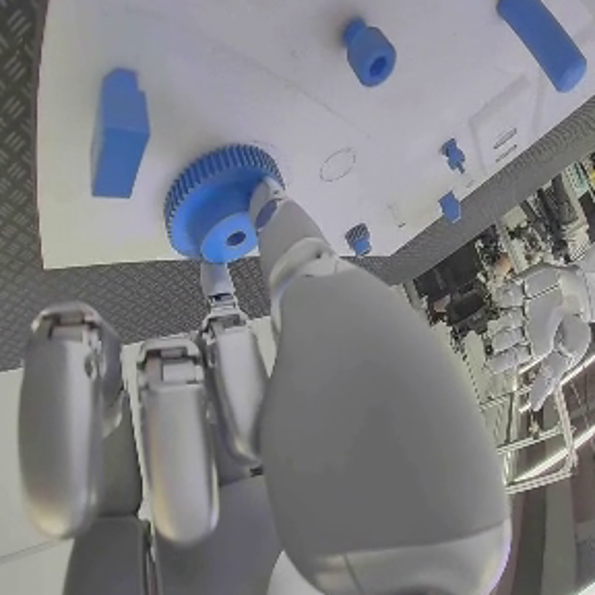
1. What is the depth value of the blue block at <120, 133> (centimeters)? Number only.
5.4
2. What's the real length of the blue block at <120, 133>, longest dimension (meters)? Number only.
0.031
